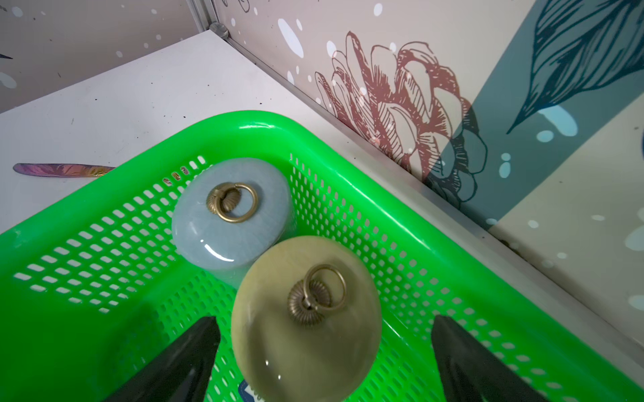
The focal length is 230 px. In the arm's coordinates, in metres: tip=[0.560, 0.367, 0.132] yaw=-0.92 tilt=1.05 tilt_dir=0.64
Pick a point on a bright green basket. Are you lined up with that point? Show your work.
Bright green basket: pixel (101, 292)
Where the gripper would land if it went straight down: (323, 331)
Error right in the image ≈ -0.173 m
Error up in the image ≈ 0.027 m
Image right, in the arm's axes = (cos(yaw), sin(yaw)) = (cos(-0.92), sin(-0.92)) = (0.606, -0.796)
Image up, in the arm's axes = (-sin(yaw), cos(yaw)) = (0.796, 0.606)
Move = error right · image right + error up · image up = -0.173 · (0.606, -0.796) + 0.027 · (0.796, 0.606) = (-0.083, 0.154) m
Goal = tip + move = (0.560, 0.367) + (-0.083, 0.154) = (0.477, 0.521) m
Distance to move = √((-0.083)² + 0.154²) = 0.175 m
Lined up (within 0.02 m)? 0.175 ≥ 0.02, so no
